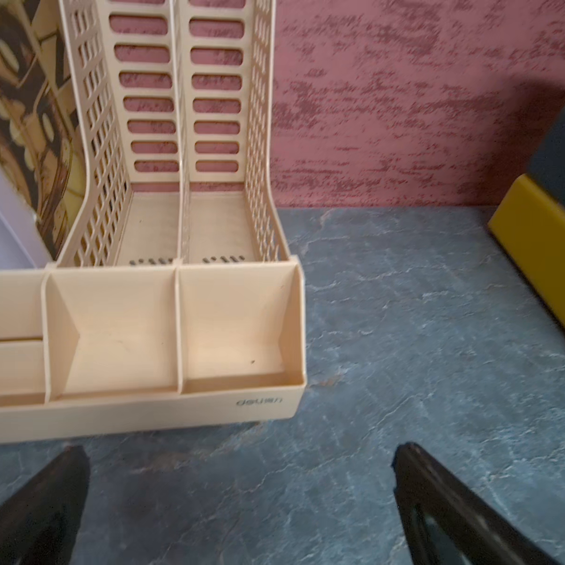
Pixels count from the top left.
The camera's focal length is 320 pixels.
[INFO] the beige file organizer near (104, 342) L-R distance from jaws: left by 10cm
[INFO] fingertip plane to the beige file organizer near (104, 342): 13cm
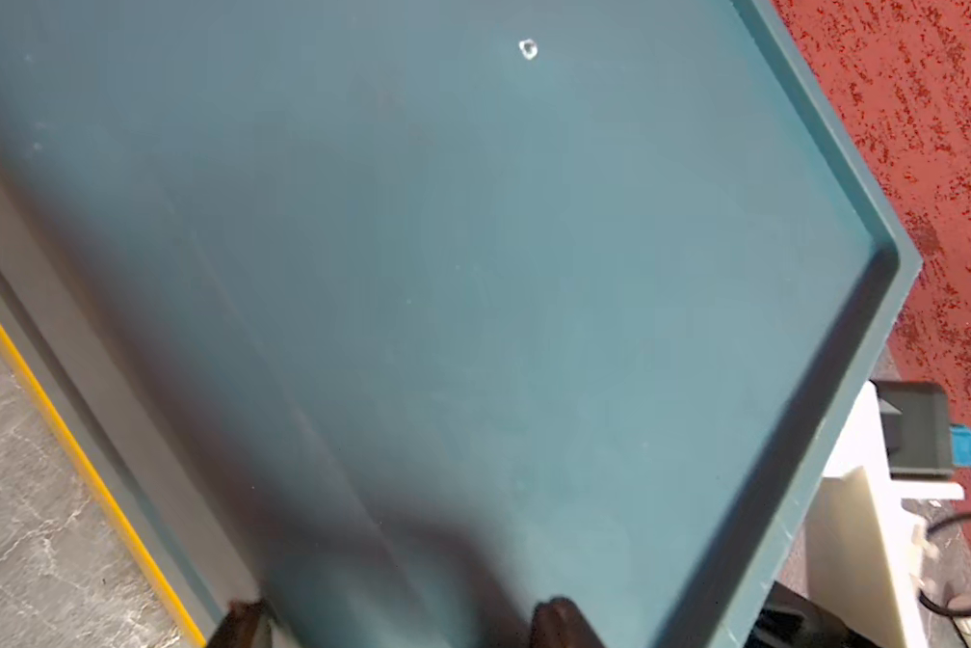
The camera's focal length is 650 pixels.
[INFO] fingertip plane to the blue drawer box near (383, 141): 4cm
